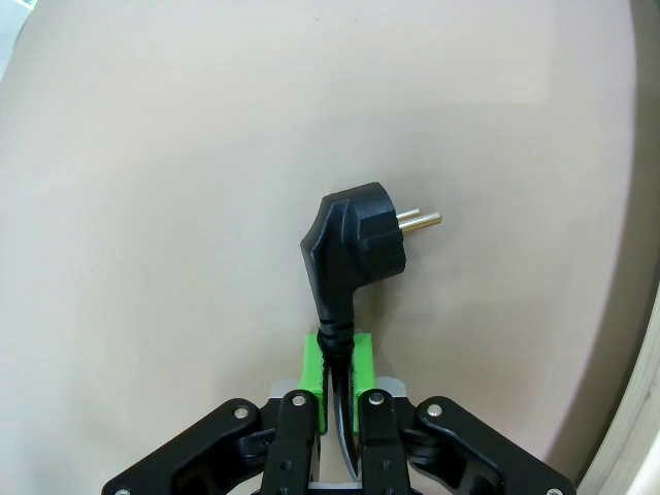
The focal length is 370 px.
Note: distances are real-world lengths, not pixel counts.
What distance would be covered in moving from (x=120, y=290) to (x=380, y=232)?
0.135 meters

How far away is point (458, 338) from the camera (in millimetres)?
158

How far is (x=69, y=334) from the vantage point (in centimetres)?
17.3

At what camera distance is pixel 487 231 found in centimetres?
15.5

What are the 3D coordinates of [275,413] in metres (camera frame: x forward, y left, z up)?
(0.101, 0.016, -0.045)

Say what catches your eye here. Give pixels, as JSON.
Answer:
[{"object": "cable", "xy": [332, 345]}]

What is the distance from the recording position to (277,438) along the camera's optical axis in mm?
87

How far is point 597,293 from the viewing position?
15.1 cm

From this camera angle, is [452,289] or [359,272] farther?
[452,289]

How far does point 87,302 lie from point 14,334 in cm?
7.9

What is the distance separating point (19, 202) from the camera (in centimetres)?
17.2

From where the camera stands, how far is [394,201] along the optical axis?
0.158m

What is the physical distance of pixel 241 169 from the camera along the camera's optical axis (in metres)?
0.162

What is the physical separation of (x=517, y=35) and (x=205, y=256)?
18.9 cm

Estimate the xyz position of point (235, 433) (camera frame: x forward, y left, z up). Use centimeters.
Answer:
(9.0, 2.5, -4.7)

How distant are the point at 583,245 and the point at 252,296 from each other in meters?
0.159

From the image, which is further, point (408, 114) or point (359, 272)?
point (408, 114)

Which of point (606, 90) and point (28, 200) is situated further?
point (28, 200)
